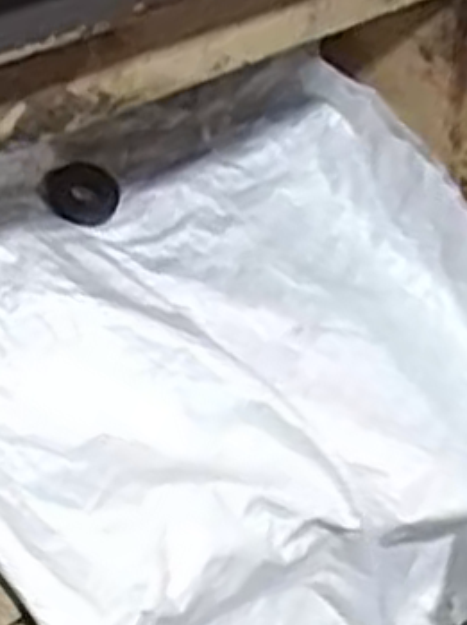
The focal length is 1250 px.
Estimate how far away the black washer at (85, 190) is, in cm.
123.0
